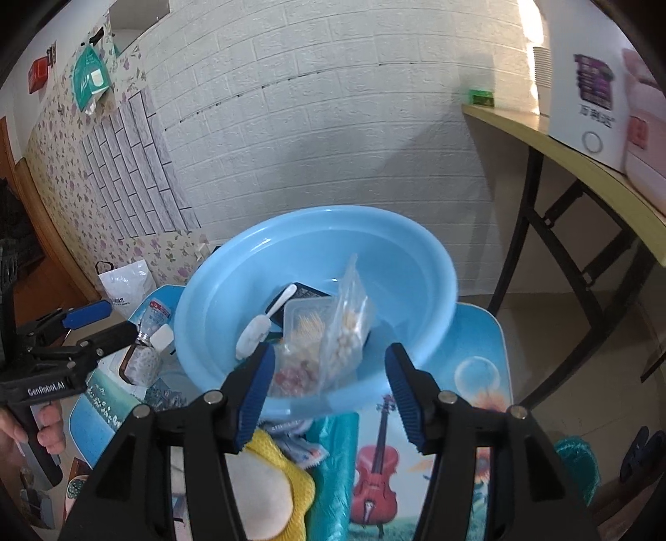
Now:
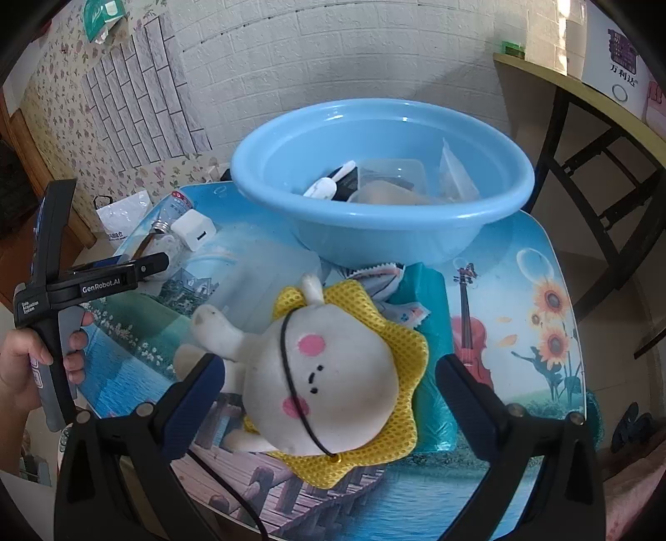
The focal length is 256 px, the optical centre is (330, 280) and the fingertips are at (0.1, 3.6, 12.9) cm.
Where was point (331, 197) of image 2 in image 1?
[266, 333]
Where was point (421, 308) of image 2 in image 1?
[321, 451]
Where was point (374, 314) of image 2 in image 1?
[276, 457]
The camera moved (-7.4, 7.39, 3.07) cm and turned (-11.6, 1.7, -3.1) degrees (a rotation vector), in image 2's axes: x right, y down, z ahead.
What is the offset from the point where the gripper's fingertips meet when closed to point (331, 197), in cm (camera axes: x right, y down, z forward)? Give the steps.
Same point in image 1: (266, 333)
Lens distortion: too large to triangulate
Depth by eye ≈ 22.3 cm
Right of the camera ≈ 0.1 cm
Down from the camera ≈ -7.6 cm
From the fingertips = (right, down, depth) - fingertips = (0.1, -7.6, 22.3) - (0.1, 3.6, 12.9) = (0.0, -11.2, 9.4) cm
Would closing now pinch that exact spot? no
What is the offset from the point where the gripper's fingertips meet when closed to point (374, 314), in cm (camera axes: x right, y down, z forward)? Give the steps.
Same point in image 1: (276, 457)
Lens distortion: too large to triangulate
Depth by eye ≈ 14.0 cm
Right of the camera = (x - centre x) · depth / focal length = (374 - 330) · 14.0 / 256 = 2.4 cm
Down from the camera = (y - centre y) · depth / focal length = (314 - 280) · 14.0 / 256 = 1.9 cm
From the fingertips = (right, down, depth) - fingertips = (2.4, 1.9, 14.0) - (0.1, 3.6, 12.9) = (2.3, -1.7, 1.1) cm
Would closing now pinch that exact spot? maybe
